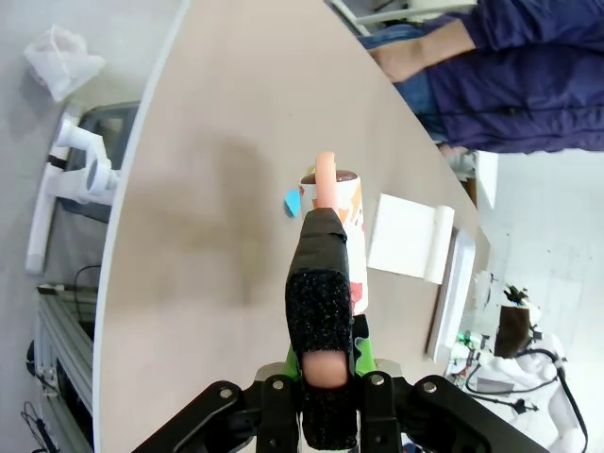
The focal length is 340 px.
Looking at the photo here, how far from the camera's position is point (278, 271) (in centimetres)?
31.5

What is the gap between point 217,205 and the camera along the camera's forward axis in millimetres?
249

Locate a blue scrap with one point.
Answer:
[293, 200]

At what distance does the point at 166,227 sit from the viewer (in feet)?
0.71

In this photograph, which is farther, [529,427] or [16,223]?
[529,427]

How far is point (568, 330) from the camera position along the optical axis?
2.83m

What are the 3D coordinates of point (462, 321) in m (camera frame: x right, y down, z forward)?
(1.169, 0.651, 2.247)

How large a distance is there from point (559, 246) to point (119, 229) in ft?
13.55

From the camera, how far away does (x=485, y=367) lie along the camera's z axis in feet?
6.50

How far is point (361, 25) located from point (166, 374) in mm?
1917

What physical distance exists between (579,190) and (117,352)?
4273 mm

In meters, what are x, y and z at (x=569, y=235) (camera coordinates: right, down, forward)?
(2.965, 0.042, 2.981)

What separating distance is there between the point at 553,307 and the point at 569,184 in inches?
54.71

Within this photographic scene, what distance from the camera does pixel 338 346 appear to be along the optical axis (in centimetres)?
9.6

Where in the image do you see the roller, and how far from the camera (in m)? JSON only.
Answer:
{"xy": [326, 179], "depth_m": 0.167}

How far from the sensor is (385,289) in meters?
0.51

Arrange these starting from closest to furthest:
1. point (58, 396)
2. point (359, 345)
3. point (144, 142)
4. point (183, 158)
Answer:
1. point (359, 345)
2. point (144, 142)
3. point (183, 158)
4. point (58, 396)

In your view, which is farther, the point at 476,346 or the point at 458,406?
the point at 476,346

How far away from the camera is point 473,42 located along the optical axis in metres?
0.52
